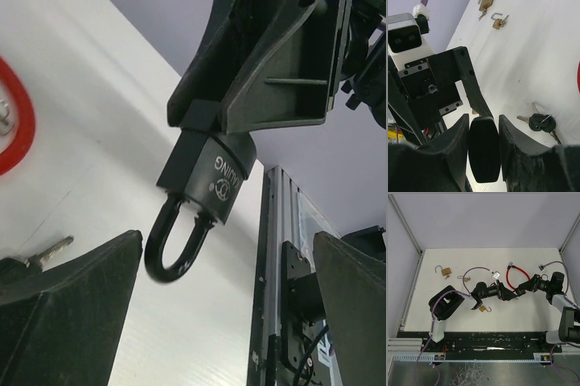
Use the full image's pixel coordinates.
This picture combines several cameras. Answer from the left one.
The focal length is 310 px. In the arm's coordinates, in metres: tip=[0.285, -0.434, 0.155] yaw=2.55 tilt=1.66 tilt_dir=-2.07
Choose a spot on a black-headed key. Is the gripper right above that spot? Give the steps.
Black-headed key: pixel (9, 265)
Spot straight below the gripper: (191, 256)
Error right in the picture ≈ -0.057 m
Error up in the picture ≈ 0.016 m (as if seen from straight overhead; perspective puts the point's pixel below the landing spot)
Picture right, in the arm's axes = (cos(yaw), sin(yaw)) = (cos(2.55), sin(2.55)) = (-0.830, 0.558)
Picture up, in the arm's axes = (-sin(yaw), cos(yaw)) = (-0.558, -0.830)
Move = error right × picture right + error up × picture up = -0.057 × (-0.830, 0.558) + 0.016 × (-0.558, -0.830) = (0.038, -0.045) m
New position = tip + move = (0.285, -0.434) + (0.038, -0.045) = (0.323, -0.479) m
Length of the move = √(0.038² + (-0.045)²) = 0.059 m
Lined up (within 0.02 m)? 0.059 ≥ 0.02, so no
